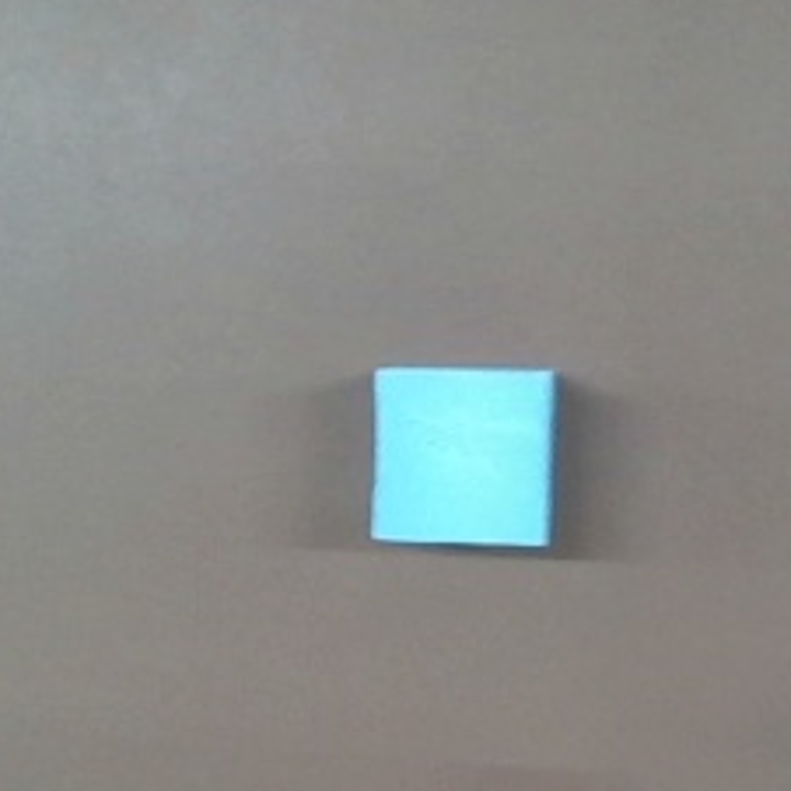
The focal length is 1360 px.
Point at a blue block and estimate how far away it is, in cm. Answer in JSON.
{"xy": [467, 435], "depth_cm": 46.7}
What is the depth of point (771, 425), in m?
0.514
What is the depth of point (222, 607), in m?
0.544
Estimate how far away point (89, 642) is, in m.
0.551
